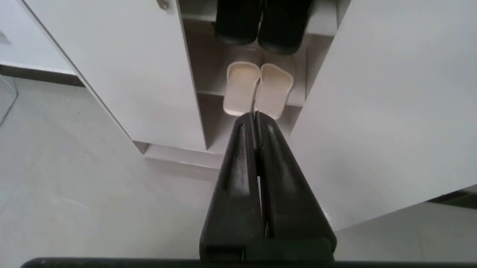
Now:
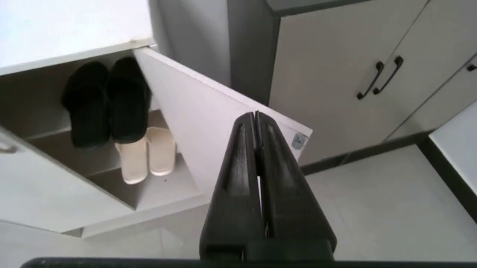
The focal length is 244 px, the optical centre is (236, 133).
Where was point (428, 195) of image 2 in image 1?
out of view
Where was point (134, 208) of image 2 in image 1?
[207, 147]
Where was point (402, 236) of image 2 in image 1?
out of view
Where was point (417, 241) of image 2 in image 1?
out of view
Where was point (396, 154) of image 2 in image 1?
out of view
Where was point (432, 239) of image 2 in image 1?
out of view
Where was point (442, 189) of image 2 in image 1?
out of view
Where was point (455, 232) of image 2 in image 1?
out of view
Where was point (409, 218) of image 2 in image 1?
out of view
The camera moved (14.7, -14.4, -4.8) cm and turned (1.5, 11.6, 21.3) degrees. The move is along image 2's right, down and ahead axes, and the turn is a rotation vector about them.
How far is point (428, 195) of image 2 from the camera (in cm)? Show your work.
In image 1: out of view, so can't triangulate
Depth ≈ 119.0 cm
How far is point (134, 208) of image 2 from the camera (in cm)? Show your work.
In image 1: (207, 147)
Lens distortion: small
Without the rotation = (207, 147) rotated by (-1.5, -11.6, -21.3) degrees = (165, 173)
Parallax in y = 173 - 208 = -35 px
Pixels from centre = 173 - 133 = 40 px
Depth = (focal length * move down - pixels from centre * move ahead) / parallax = (244 * (-14.4) - 40 * (-4.8)) / (-35) = (-3513.6 - (-192)) / (-35) = -3321.6 / (-35) = 94.9 cm
